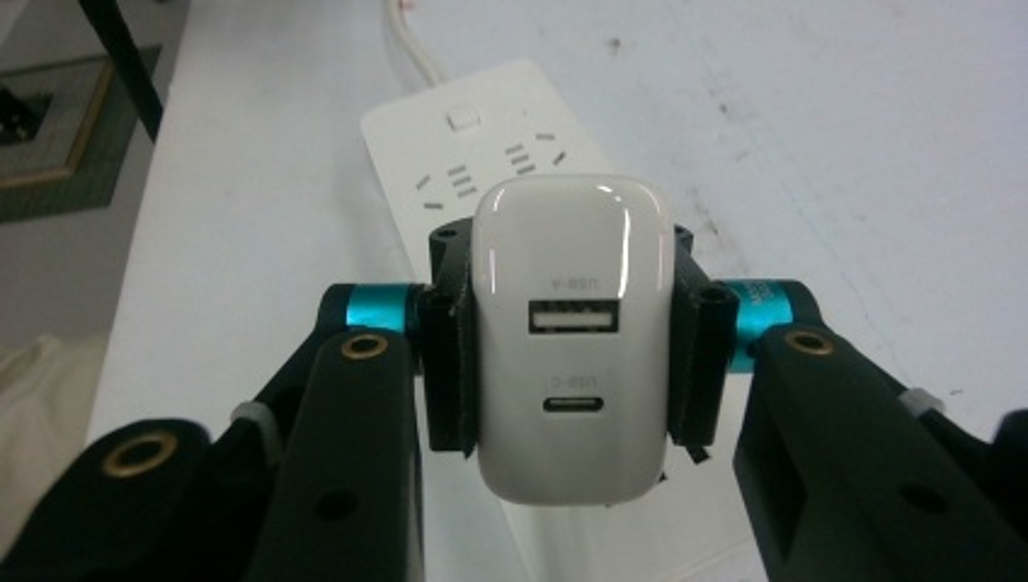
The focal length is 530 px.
Would the gripper, opening to 20 millimetres, be wide enough for the white charger?
no

The power strip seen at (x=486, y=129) is the target. Does the white charger need to go farther from the camera or closer to it to reach it? Answer with one word.
farther

Toward the power strip, does the white charger need to move up or down in the image?
up

